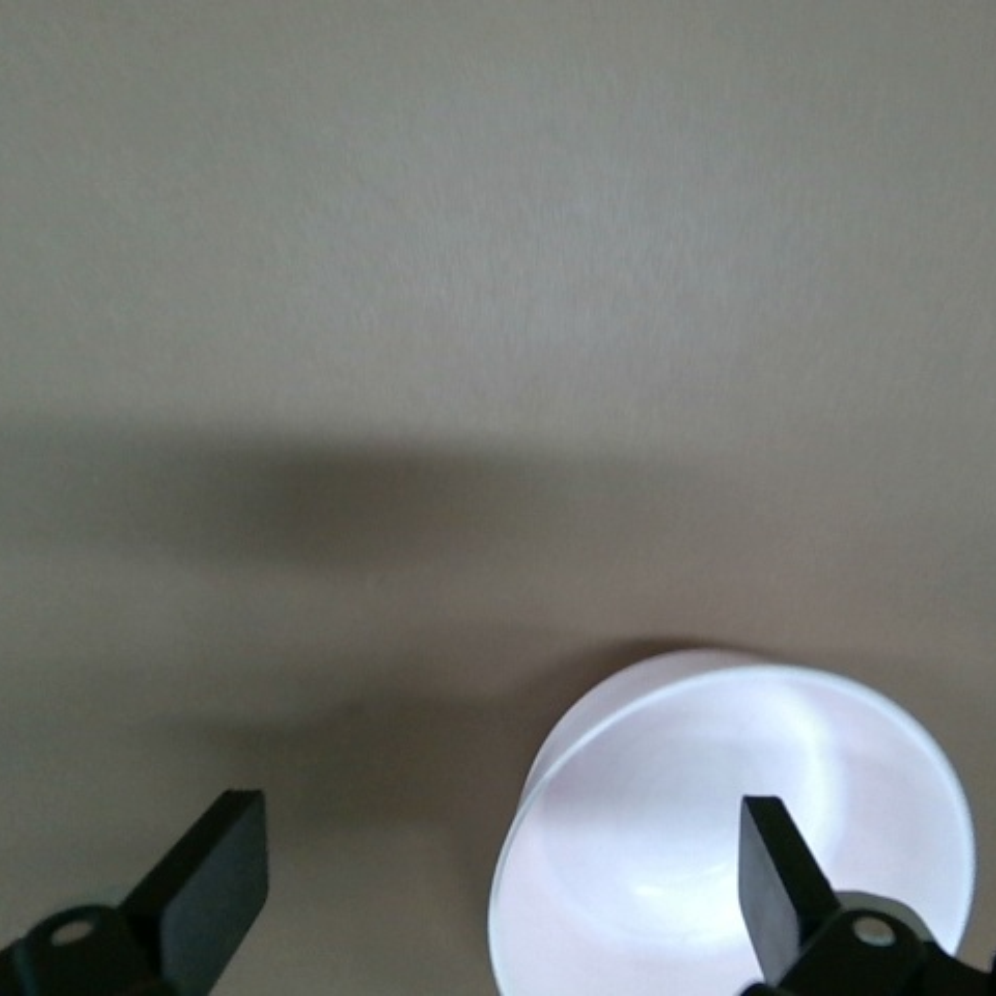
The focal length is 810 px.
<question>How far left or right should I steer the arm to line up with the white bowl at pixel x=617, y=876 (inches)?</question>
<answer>Around 1.1 in to the right.</answer>
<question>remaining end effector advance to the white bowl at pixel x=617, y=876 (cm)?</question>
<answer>Roughly 6.1 cm ahead of the tips.</answer>
